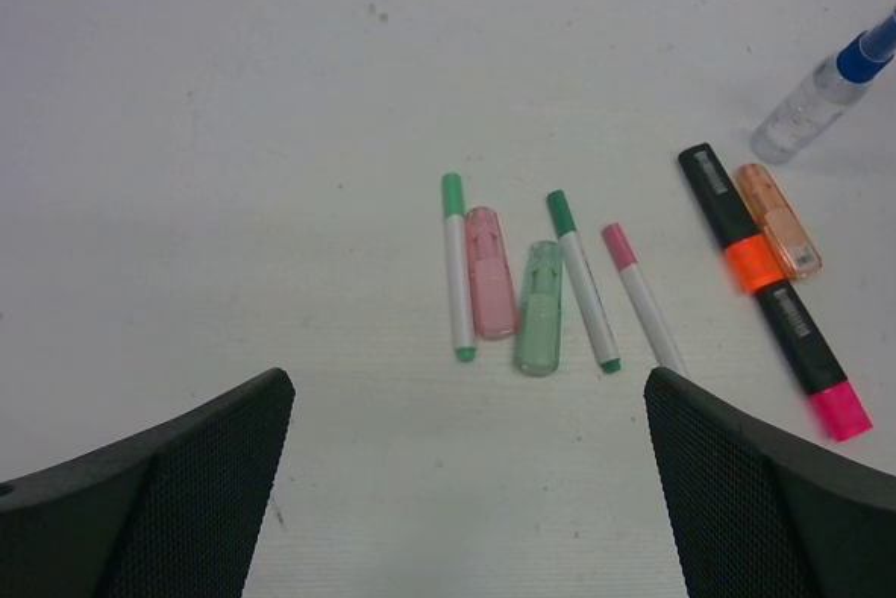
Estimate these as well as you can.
1. Relative to my gripper, is the green highlighter at column 537, row 340 on the left or the right?
right
2. Along the gripper's pointing direction, how far is the fingertip plane from the green highlighter at column 537, row 340?
0.148 metres
3. Identify whether the blue-capped bottle at column 840, row 81 is left or right of the gripper in the image.
right
4. whats the distance to the pink highlighter at column 493, row 298 from the gripper fingers
0.220 metres
